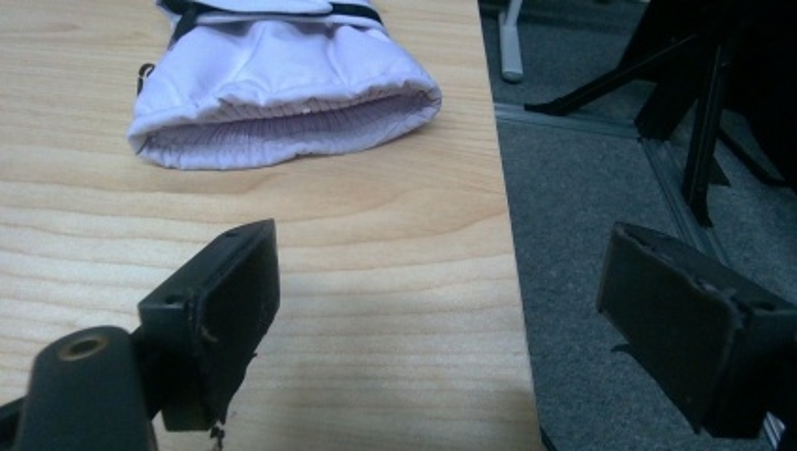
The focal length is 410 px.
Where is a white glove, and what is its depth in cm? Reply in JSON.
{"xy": [282, 79], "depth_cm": 14.7}
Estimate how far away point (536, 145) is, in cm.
116.6
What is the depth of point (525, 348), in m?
0.123
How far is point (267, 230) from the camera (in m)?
0.091
